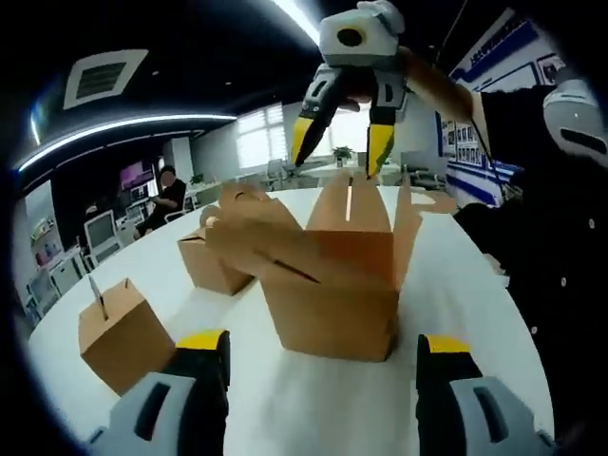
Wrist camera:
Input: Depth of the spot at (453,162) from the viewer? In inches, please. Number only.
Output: 103.8
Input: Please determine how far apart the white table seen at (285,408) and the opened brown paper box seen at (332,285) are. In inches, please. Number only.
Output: 4.2
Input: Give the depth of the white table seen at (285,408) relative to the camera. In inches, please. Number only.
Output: 4.5
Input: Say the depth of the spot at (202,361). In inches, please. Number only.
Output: 2.6
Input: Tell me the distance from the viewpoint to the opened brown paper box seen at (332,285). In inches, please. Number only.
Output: 4.8
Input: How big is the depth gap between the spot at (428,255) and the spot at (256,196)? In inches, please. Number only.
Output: 4.5
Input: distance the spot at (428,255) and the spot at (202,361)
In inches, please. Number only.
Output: 12.9
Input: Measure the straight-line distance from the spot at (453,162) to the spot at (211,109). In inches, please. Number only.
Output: 202.2
